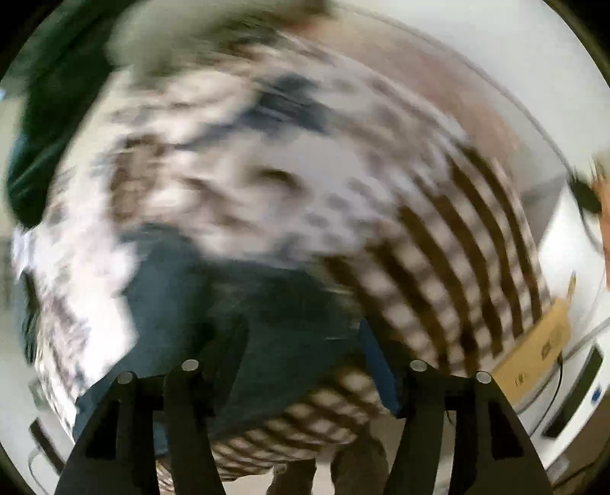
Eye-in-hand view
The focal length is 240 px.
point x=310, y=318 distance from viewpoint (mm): 186
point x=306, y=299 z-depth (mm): 187
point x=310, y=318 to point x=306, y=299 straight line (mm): 16
